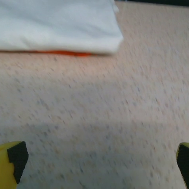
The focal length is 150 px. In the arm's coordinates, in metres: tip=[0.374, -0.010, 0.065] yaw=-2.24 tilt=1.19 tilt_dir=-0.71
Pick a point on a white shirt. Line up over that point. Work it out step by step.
White shirt: at (43, 23)
Where the gripper would land: (94, 173)
Error right in the picture ~ -0.075 m
Error up in the picture ~ 0.166 m
Picture right, in the arm's axes = (cos(yaw), sin(yaw)) = (cos(-2.24), sin(-2.24)) = (-0.620, -0.784)
Picture up, in the arm's axes = (-sin(yaw), cos(yaw)) = (0.784, -0.620)
Move = error right * picture right + error up * picture up = -0.075 * (-0.620, -0.784) + 0.166 * (0.784, -0.620) = (0.177, -0.044) m
Goal = tip + move = (0.374, -0.010) + (0.177, -0.044) = (0.551, -0.054) m
Distance to move = sqrt(0.177**2 + (-0.044)**2) = 0.182 m
Lined up already (within 0.02 m)? 0.182 >= 0.02, so no
